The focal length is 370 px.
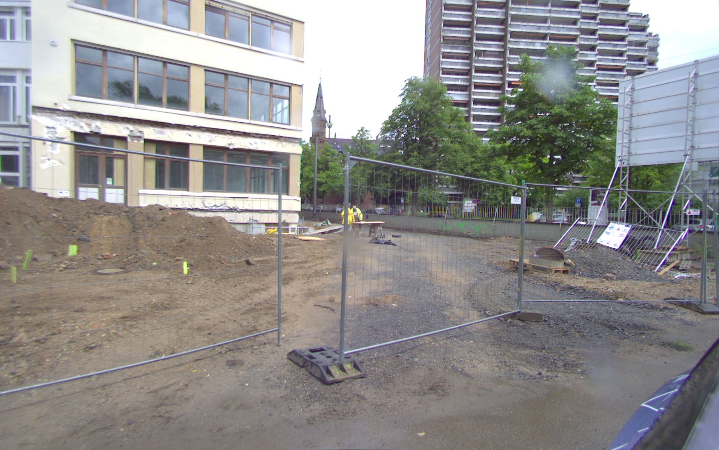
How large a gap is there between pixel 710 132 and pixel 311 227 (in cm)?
1936

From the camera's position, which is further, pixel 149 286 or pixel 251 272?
pixel 251 272

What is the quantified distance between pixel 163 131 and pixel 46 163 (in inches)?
207

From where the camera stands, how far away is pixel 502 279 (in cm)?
862

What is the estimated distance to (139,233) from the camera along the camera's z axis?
1029cm

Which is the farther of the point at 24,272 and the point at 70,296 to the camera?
the point at 24,272

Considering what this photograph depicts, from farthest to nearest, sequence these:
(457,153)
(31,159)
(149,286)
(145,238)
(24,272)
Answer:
(457,153) > (31,159) > (145,238) > (24,272) > (149,286)

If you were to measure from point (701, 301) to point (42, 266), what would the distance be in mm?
12296

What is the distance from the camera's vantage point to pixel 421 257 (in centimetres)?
1233

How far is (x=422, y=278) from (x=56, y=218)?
956 centimetres

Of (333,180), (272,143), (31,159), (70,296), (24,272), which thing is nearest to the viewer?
(70,296)

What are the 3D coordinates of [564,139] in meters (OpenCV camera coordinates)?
(12.11, -4.49, 21.41)

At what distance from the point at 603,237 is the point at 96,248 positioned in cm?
1604

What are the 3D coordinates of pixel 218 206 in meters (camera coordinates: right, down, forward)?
(-7.85, -0.81, 21.39)

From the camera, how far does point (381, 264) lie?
10485 mm

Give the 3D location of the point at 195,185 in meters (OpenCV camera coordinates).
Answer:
(-8.90, -1.91, 20.75)

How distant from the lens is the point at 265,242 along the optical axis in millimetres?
12477

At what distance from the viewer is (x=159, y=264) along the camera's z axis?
8.27 m

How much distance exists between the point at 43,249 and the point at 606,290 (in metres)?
12.7

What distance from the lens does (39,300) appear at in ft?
17.8

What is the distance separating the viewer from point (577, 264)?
371 inches

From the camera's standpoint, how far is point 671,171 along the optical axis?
1196 inches

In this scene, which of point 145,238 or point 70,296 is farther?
point 145,238
